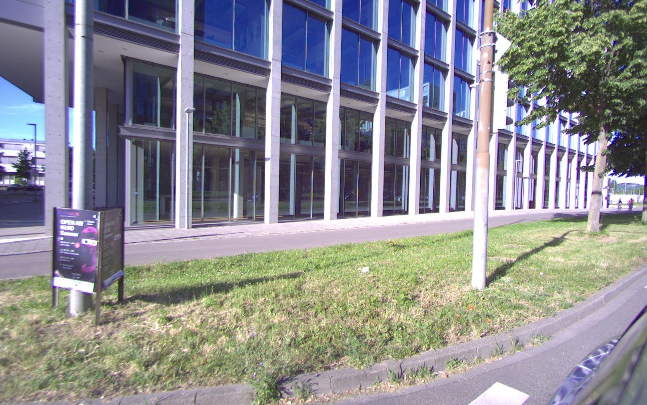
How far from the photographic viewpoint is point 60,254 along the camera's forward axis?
375 centimetres

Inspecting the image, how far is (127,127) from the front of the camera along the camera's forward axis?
1382cm

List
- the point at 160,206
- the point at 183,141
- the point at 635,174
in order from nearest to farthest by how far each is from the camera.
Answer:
1. the point at 183,141
2. the point at 160,206
3. the point at 635,174

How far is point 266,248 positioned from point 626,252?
8.82 m

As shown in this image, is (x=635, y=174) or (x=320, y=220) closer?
(x=320, y=220)

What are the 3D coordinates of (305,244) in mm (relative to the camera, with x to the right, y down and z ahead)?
(-446, 1392, 10603)

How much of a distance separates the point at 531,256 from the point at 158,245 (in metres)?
9.31

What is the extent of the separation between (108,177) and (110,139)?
7.72ft

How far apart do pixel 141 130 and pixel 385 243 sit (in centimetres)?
1106

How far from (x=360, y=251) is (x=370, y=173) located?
1469 centimetres

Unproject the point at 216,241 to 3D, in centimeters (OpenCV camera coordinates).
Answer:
(-322, 129, 1046)

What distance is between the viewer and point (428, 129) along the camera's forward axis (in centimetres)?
2652

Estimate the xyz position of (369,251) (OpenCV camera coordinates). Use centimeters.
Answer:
(138, 139, 919)

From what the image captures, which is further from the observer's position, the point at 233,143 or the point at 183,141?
the point at 233,143

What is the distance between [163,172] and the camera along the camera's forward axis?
1628 cm

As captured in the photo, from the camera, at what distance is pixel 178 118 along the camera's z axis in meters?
13.4

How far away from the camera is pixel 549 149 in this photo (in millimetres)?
40377

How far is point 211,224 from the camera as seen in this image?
575 inches

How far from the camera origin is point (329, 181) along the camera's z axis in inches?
718

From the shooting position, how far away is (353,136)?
34.2m

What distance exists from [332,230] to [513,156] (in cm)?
2599

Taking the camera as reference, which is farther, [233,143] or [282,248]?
[233,143]

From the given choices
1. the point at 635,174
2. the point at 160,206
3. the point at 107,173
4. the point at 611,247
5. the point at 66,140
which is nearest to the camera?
the point at 611,247
